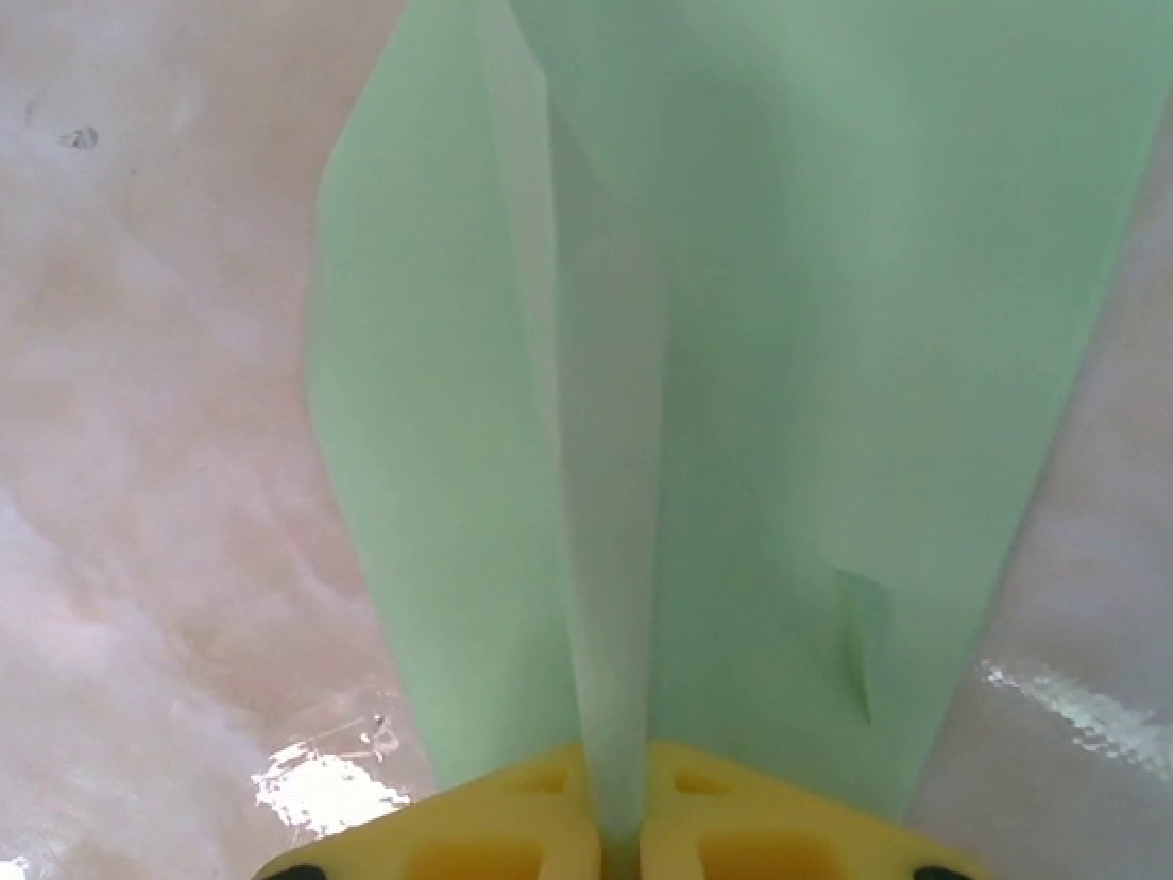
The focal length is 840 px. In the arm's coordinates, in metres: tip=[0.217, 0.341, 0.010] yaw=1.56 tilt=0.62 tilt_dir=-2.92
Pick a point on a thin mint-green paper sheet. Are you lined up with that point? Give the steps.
Thin mint-green paper sheet: pixel (717, 247)
Going straight down, the gripper lands at: (629, 775)
Error right in the picture ≈ 0.011 m
Error up in the picture ≈ 0.059 m
Picture right, in the arm's axes = (cos(yaw), sin(yaw)) = (cos(1.56), sin(1.56)) = (0.011, 1.000)
Picture up, in the arm's axes = (-sin(yaw), cos(yaw)) = (-1.000, 0.011)
Move = error right × picture right + error up × picture up = 0.011 × (0.011, 1.000) + 0.059 × (-1.000, 0.011) = (-0.059, 0.012) m
Goal = tip + move = (0.217, 0.341) + (-0.059, 0.012) = (0.158, 0.353) m
Length of the move = √((-0.059)² + 0.012²) = 0.060 m
Lined up (within 0.02 m)? 0.060 ≥ 0.02, so no
